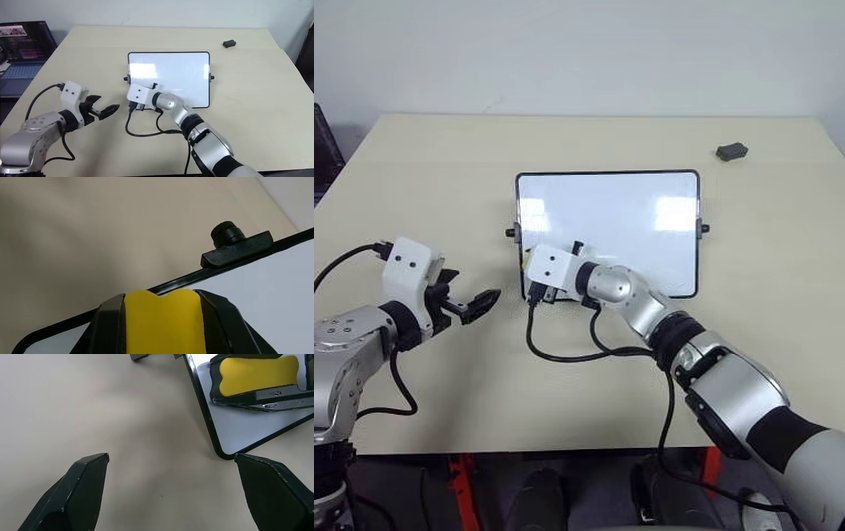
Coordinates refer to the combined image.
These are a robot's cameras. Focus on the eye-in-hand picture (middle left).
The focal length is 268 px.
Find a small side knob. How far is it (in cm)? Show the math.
Pixel: (226, 234)
Endpoints: (212, 239), (238, 228)
Apparent span = sqrt((238 - 212)^2 + (239 - 228)^2) = 28 px
Physical span: about 1.3 cm
Distance = focal length * physical span / apparent span = 268 * 1.3 / 28 = 12.4 cm
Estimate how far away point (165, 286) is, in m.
0.123
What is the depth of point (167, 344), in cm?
8.5
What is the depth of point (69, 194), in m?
0.218
